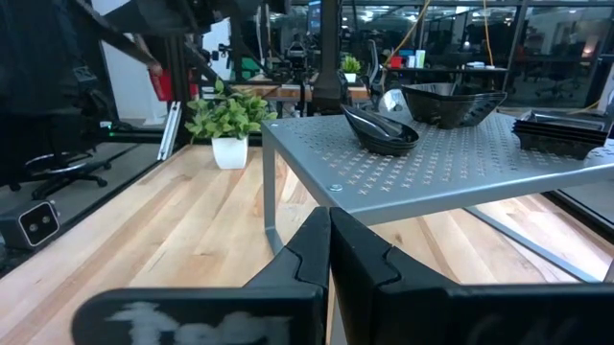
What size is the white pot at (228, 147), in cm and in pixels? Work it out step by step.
Physical span ≈ 5.9 cm
Edges: (214, 154), (247, 153)
Span in pixels = sqrt((247 - 214)^2 + (154 - 153)^2) = 33 px
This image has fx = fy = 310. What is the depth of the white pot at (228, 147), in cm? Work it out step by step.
Distance from the camera = focal length * physical span / span in pixels = 310 * 5.9 / 33 = 55.4 cm
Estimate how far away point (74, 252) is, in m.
0.375
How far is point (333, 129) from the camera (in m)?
0.328
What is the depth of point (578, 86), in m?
4.410
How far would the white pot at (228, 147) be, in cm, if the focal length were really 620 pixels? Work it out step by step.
Distance from the camera = focal length * physical span / span in pixels = 620 * 5.9 / 33 = 110.8 cm
